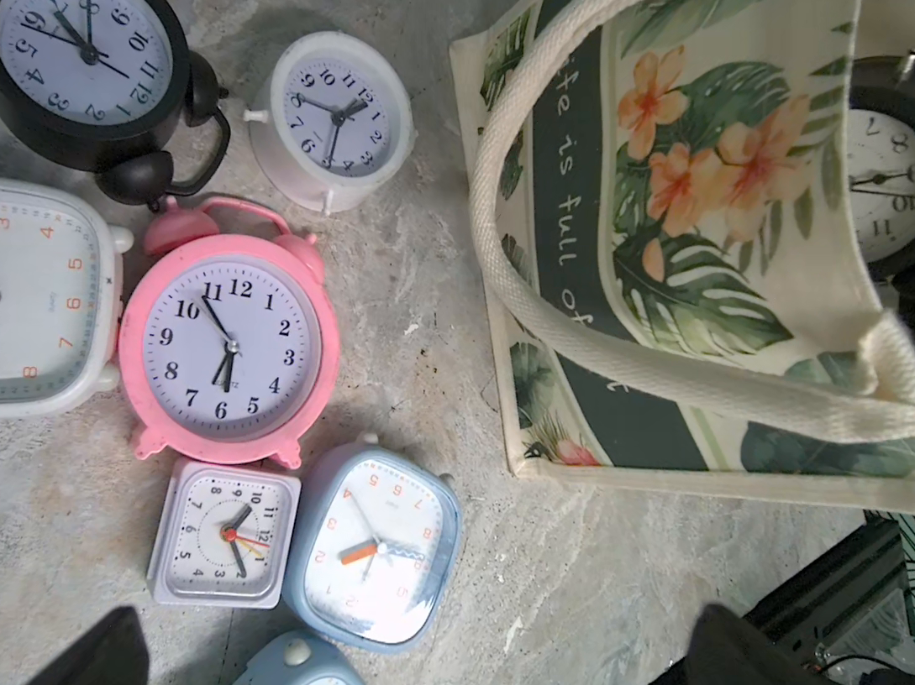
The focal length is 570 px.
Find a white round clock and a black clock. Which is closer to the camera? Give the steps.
White round clock: at (331, 133), depth: about 32.5 cm
Black clock: at (96, 73), depth: about 26.7 cm
Depths: 26.7 < 32.5
Closer: black clock
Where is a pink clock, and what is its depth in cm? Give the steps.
Pixel: (230, 332)
Opposite edges: (122, 323), (337, 338)
Size in pixels = sqrt((337 - 122)^2 + (338 - 323)^2) = 216 px
Physical size: about 10.1 cm
Distance = focal length * physical size / size in pixels = 570 * 10.1 / 216 = 26.7 cm
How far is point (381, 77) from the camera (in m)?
0.333
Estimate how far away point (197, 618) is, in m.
0.290
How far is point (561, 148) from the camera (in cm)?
29.2
